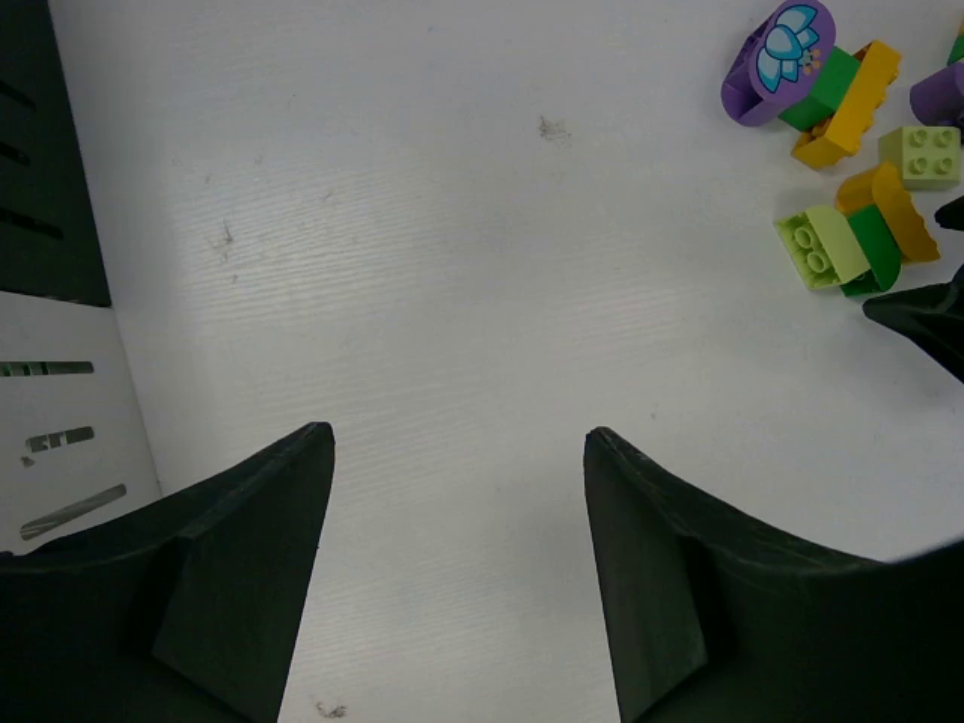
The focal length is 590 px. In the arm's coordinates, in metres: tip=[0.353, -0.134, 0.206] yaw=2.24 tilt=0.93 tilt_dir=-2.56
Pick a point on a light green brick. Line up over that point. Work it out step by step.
Light green brick: pixel (925, 151)
Spot straight below the gripper: (427, 413)
Offset right in the picture ≈ 0.286 m
Offset up in the picture ≈ 0.154 m
Picture right, in the arm's axes = (cos(yaw), sin(yaw)) = (cos(2.24), sin(2.24)) = (-0.620, 0.784)
Picture up, in the arm's axes = (-sin(yaw), cos(yaw)) = (-0.784, -0.620)
Move = offset right * picture right + offset up * picture up = 0.286 * (-0.620, 0.784) + 0.154 * (-0.784, -0.620) = (-0.298, 0.129) m
Target = tip + move = (0.353, -0.134) + (-0.298, 0.129) = (0.055, -0.005) m
Distance to move = sqrt((-0.298)^2 + 0.129^2) = 0.325 m
Already lined up (within 0.02 m)? 0.325 >= 0.02, so no
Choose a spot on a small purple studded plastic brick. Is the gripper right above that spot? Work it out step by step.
Small purple studded plastic brick: pixel (939, 94)
Spot straight below the gripper: (427, 413)
Offset right in the picture ≈ 0.295 m
Offset up in the picture ≈ 0.187 m
Picture right, in the arm's axes = (cos(yaw), sin(yaw)) = (cos(2.24), sin(2.24)) = (-0.620, 0.784)
Picture up, in the arm's axes = (-sin(yaw), cos(yaw)) = (-0.784, -0.620)
Move = offset right * picture right + offset up * picture up = 0.295 * (-0.620, 0.784) + 0.187 * (-0.784, -0.620) = (-0.330, 0.115) m
Target = tip + move = (0.353, -0.134) + (-0.330, 0.115) = (0.023, -0.019) m
Distance to move = sqrt((-0.330)^2 + 0.115^2) = 0.349 m
Lined up (within 0.02 m)? 0.349 >= 0.02, so no
